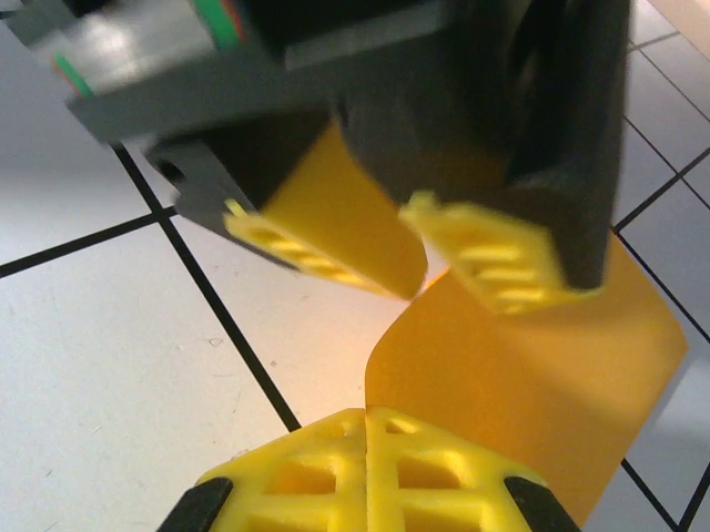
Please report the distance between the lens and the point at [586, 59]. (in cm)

5.4 centimetres

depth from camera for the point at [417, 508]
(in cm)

5.7 centimetres

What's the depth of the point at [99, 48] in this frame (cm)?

5.6 centimetres

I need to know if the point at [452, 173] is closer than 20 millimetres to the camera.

no

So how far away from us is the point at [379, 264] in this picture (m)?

0.114 metres

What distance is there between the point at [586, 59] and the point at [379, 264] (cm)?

6.8 centimetres

